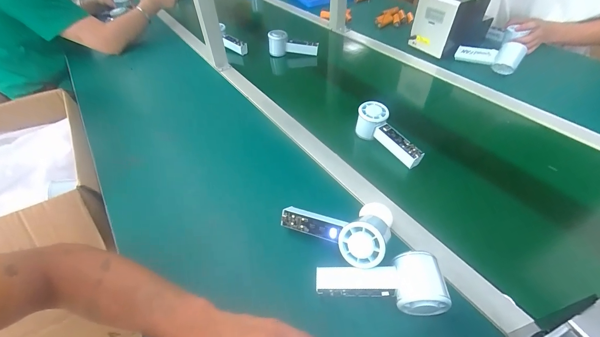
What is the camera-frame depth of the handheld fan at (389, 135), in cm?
52.7
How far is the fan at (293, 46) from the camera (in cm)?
84.5
